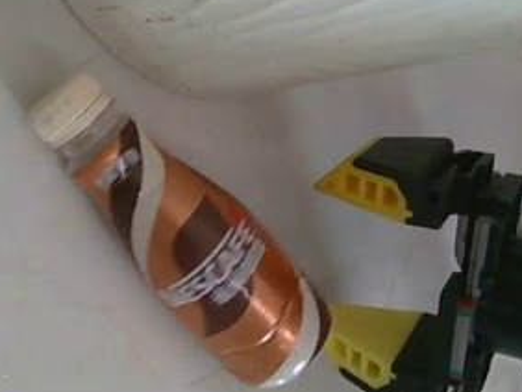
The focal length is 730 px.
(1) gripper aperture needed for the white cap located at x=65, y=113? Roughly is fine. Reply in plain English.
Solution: Around 2cm across.
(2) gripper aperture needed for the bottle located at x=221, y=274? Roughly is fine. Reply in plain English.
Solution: Around 5cm across.
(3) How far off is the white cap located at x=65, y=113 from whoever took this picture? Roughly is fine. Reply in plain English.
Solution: I'd estimate 30cm.
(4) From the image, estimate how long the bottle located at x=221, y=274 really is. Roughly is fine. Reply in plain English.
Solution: Around 17cm long.
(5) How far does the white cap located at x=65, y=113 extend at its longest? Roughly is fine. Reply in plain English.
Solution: It measures roughly 3cm.
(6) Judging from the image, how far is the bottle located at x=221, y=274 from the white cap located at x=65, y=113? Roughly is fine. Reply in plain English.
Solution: My estimate is 9cm.
